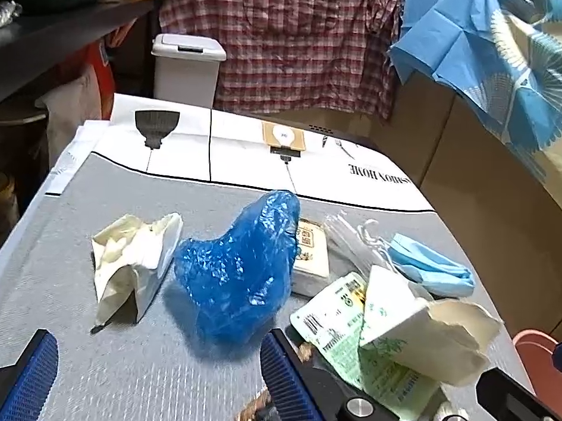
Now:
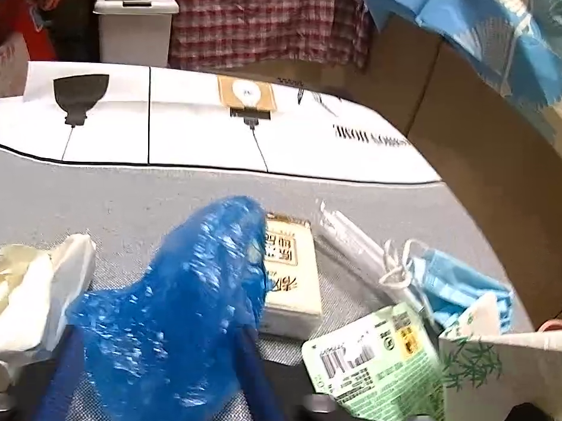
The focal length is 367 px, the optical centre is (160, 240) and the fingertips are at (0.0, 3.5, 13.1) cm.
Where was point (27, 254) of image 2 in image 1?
[137, 224]
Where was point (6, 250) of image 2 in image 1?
[125, 218]
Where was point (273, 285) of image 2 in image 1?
[299, 254]
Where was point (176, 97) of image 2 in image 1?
[230, 135]
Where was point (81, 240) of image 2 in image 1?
[177, 217]
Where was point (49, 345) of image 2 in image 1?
[158, 274]
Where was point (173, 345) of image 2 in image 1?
[246, 265]
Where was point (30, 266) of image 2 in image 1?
[137, 232]
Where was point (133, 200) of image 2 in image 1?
[201, 204]
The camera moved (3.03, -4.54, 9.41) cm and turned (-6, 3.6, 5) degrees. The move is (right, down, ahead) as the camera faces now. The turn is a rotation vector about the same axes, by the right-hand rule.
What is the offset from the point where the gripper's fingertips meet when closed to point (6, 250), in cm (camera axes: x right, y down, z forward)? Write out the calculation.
Match in image 1: (125, 218)
Lens distortion: too large to triangulate
Depth by eye ≈ 16.5 cm
Right of the camera ≈ -7.4 cm
Down from the camera ≈ 0.5 cm
Offset = (right, down, depth) - fingertips = (-7.4, 0.5, 16.5) - (0.0, 3.5, 13.1) = (-7.4, -3.0, 3.4) cm
Would the fingertips close on that exact spot? no
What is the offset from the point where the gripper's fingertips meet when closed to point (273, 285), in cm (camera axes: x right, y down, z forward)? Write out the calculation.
Match in image 1: (299, 254)
Lens distortion: small
Without the rotation = (299, 254) rotated by (6, -3.6, -5) degrees = (273, 205)
Parallax in y = 205 - 285 = -80 px
Pixels from centre = 205 - 240 = -35 px
Depth = (focal length × move down - pixels from centre × move ahead) / parallax = (367 × (-4.54) - (-35) × 9.41) / (-80) = (-1666.18 - (-329.35)) / (-80) = -1336.83 / (-80) = 16.7 cm
Right of the camera ≈ 5.4 cm
Down from the camera ≈ 2.2 cm
Offset = (right, down, depth) - fingertips = (5.4, 2.2, 16.7) - (0.0, 3.5, 13.1) = (5.4, -1.3, 3.6) cm
Would the fingertips close on that exact spot? no
